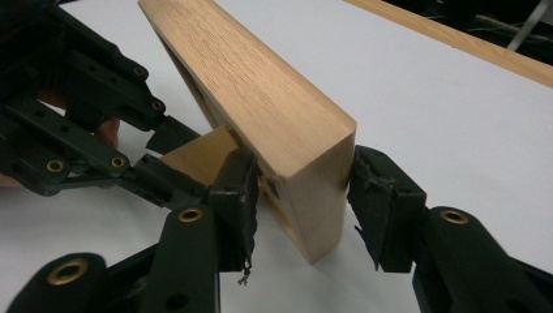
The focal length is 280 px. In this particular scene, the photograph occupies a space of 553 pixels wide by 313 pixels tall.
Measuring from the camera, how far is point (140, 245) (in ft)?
0.584

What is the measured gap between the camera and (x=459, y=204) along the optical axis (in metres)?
0.204

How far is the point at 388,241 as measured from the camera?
7.7 cm

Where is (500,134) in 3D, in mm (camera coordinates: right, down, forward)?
(200, -19, 250)

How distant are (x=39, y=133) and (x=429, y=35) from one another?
0.457m

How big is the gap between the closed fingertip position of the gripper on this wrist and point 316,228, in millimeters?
26

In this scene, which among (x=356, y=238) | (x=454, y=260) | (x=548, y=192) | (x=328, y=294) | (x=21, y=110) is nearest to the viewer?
(x=454, y=260)

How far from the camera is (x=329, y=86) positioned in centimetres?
28.6

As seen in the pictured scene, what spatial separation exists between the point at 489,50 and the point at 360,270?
38.1 cm

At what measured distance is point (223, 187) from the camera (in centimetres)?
7.3

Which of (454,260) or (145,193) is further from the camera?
(145,193)

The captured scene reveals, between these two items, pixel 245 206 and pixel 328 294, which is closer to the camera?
pixel 245 206

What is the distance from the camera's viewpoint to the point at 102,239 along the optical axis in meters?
0.179

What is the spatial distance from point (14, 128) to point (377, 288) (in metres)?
0.191

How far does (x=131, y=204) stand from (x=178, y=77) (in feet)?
0.480

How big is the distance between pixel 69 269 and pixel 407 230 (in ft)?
0.255

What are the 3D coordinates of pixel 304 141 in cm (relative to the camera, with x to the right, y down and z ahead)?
(0.8, -0.4, 8.0)

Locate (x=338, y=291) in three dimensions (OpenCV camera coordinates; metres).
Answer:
(0.036, 0.079, 0.164)

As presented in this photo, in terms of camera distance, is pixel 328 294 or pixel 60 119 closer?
pixel 60 119

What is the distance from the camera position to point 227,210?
72mm

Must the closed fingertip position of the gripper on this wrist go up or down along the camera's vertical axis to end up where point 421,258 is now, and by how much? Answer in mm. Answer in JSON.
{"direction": "down", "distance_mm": 19}

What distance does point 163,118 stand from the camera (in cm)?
15.9

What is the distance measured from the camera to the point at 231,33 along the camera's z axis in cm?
11.4

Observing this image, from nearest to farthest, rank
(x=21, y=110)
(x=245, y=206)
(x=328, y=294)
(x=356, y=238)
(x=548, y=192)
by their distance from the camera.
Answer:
(x=245, y=206) → (x=21, y=110) → (x=328, y=294) → (x=356, y=238) → (x=548, y=192)

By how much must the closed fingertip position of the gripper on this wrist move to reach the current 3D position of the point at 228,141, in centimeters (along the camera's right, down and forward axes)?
(-3.3, -1.4, 3.1)

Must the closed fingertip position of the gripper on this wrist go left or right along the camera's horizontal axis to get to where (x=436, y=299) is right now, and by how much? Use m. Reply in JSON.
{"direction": "right", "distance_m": 0.026}

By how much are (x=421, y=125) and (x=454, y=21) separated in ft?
5.668
